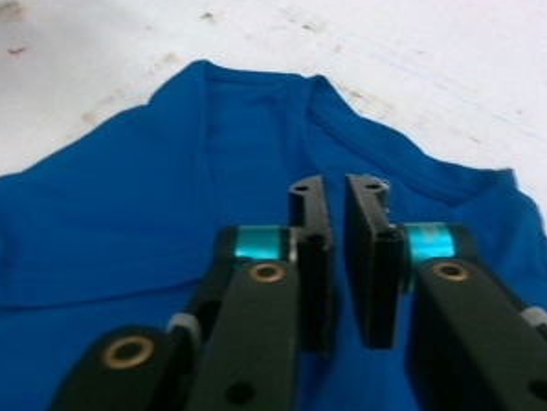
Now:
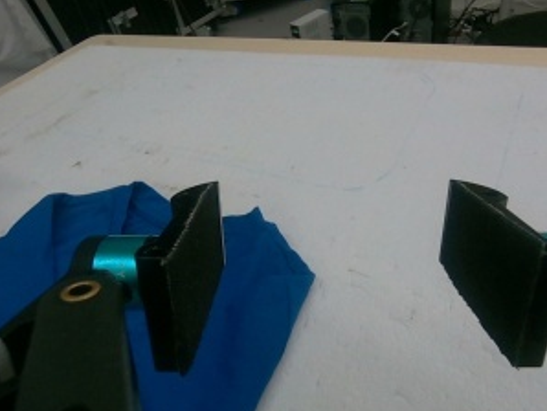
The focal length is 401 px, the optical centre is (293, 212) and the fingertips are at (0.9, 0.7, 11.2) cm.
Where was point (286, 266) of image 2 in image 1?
[541, 261]
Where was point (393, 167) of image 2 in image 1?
out of view
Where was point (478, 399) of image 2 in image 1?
out of view
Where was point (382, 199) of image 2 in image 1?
out of view
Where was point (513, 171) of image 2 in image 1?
out of view
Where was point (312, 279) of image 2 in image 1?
out of view
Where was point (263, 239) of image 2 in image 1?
[528, 220]
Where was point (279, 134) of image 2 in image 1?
[495, 55]
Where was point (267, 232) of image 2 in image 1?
[528, 209]
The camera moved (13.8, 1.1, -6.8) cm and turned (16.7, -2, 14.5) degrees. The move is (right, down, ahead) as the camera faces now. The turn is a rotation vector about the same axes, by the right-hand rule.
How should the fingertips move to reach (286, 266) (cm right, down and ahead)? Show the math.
Match in image 1: (541, 261)
Lens distortion: small
Corrected for the turn = (541, 261) rotated by (-16.7, 2, -14.5) degrees = (596, 315)
Disparity in x = 596 - 286 = 310 px
Pixels from centre = 596 - 293 = 303 px
Depth = (focal length * move right - pixels from centre * move ahead) / disparity = (401 * 13.8 - 303 * (-6.8)) / 310 = (5533.8 - (-2060.4)) / 310 = 7594.2 / 310 = 24.5 cm
Right of the camera = (x - centre x) * depth / focal length = (286 - 293) * 24.5 / 401 = -0.4 cm
Down from the camera = (y - centre y) * depth / focal length = (266 - 212) * 24.5 / 401 = 3.3 cm
Offset = (right, down, depth) - fingertips = (-0.4, 3.3, 24.5) - (0.9, 0.7, 11.2) = (-1.3, 2.6, 13.3) cm
Between the fingers? no
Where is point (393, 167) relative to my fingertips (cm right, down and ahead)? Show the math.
Match in image 1: out of view, so can't triangulate
Estimated depth ~ 29.6 cm
Right of the camera = (x - centre x) * depth / focal length = (393 - 293) * 29.6 / 401 = 7.4 cm
Down from the camera = (y - centre y) * depth / focal length = (167 - 212) * 29.6 / 401 = -3.3 cm
Offset = (right, down, depth) - fingertips = (7.4, -3.3, 29.6) - (0.9, 0.7, 11.2) = (6.5, -4.0, 18.4) cm
Between the fingers? no
